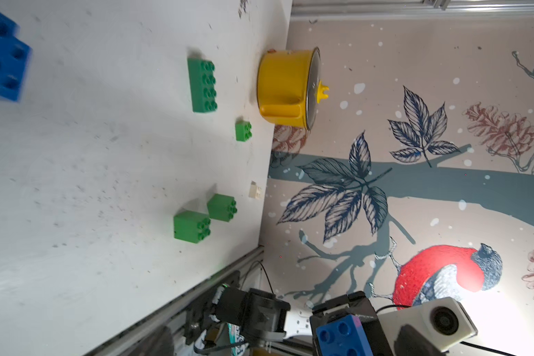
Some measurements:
<question>Left or right of the claw is the green studded brick @ <191, 221>?</question>
<answer>left</answer>
<question>Left or right of the claw is the blue square lego brick @ <347, 354>?</question>
<answer>right</answer>
<question>Along the approach direction, how far is the blue square lego brick @ <347, 354> past the fingertips? (in cm)</question>
<answer>4.0</answer>
<question>From the fingertips, how far forward (along the gripper axis) is the green studded brick @ <191, 221>? (in cm)</question>
<answer>21.8</answer>
